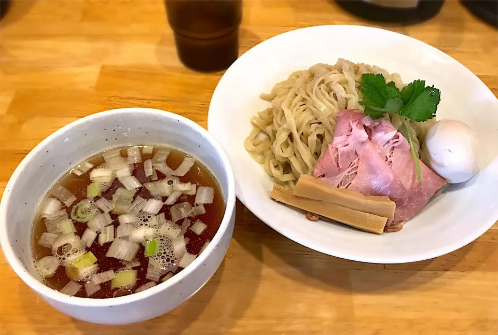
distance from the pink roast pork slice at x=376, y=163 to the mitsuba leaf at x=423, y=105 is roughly 57 mm
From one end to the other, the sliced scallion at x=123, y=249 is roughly 20 mm.
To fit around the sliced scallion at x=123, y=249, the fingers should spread 13 mm.
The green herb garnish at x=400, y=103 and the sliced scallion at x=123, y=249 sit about 237 mm from each other.
